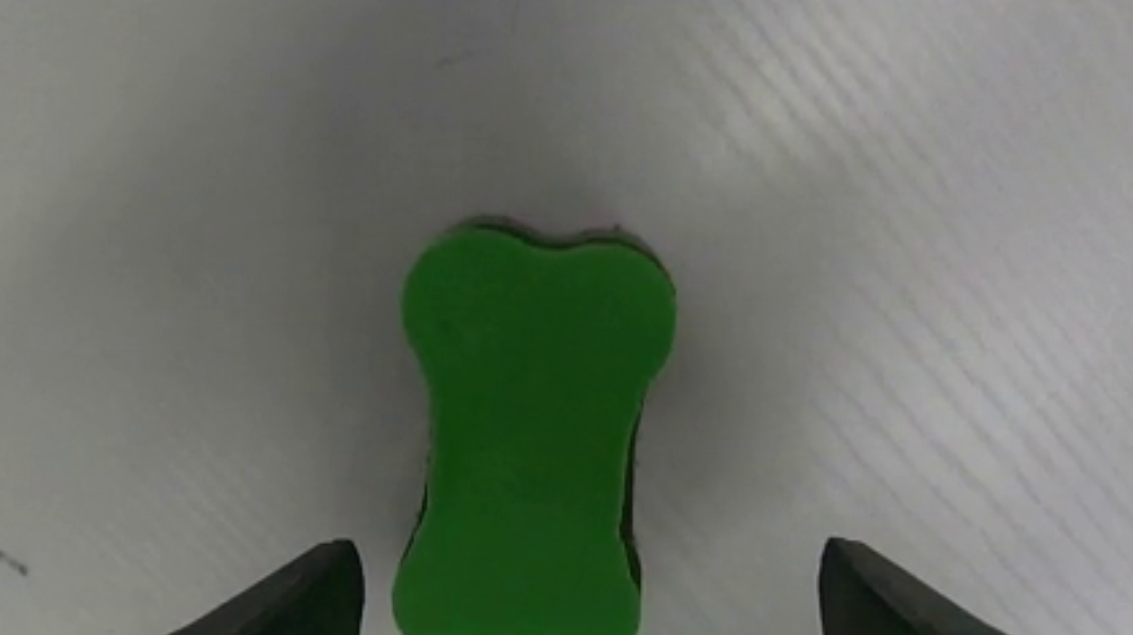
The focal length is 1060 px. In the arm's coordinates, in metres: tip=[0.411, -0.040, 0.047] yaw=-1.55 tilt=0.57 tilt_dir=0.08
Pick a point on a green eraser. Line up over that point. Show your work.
Green eraser: at (528, 449)
Going straight down, the gripper lands at: (592, 521)
Gap right in the picture: about -0.010 m
Gap up in the picture: about 0.012 m
Picture right, in the arm's axes = (cos(yaw), sin(yaw)) = (cos(-1.55), sin(-1.55)) = (0.021, -1.000)
Picture up, in the arm's axes = (-sin(yaw), cos(yaw)) = (1.000, 0.021)
Move = gap right * picture right + gap up * picture up = -0.010 * (0.021, -1.000) + 0.012 * (1.000, 0.021) = (0.012, 0.010) m
New position = tip + move = (0.411, -0.040) + (0.012, 0.010) = (0.423, -0.030) m
Distance to move = sqrt(0.012^2 + 0.010^2) = 0.016 m
Lined up to begin with (within 0.02 m)? 0.016 < 0.02, so yes
